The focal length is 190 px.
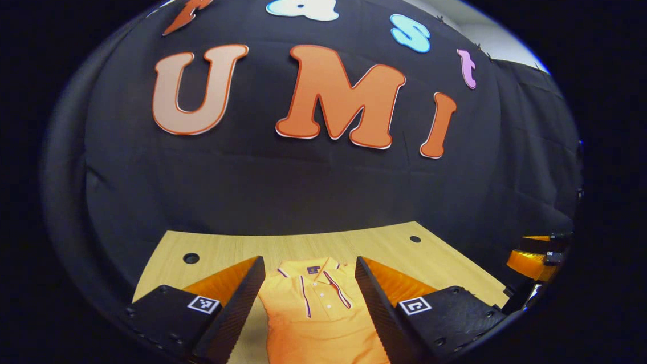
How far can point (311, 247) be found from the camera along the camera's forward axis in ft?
2.002

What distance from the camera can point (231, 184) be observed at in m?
0.491

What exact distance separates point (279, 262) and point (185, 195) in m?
0.382

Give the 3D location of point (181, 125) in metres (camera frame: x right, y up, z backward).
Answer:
(-0.381, 0.178, -0.361)

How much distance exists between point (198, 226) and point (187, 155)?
29.2 centimetres

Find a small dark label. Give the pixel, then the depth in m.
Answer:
(314, 269), 0.494 m

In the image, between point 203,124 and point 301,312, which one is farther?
point 203,124

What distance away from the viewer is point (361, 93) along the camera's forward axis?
0.473 meters

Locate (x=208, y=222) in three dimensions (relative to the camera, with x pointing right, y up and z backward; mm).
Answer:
(-390, -157, -521)

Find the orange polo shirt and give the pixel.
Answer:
(318,330)

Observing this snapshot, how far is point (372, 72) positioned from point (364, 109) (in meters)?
0.143

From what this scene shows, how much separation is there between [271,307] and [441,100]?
96.6 centimetres

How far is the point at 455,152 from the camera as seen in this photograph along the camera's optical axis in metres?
0.731

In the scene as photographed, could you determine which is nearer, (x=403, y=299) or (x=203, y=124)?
(x=403, y=299)

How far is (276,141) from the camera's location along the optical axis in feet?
1.572

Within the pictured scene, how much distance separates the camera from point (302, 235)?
0.675 metres

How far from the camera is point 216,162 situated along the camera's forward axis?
44.8cm

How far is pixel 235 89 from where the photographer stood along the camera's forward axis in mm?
378

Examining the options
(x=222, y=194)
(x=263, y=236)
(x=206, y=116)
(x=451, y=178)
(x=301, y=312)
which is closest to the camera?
(x=301, y=312)
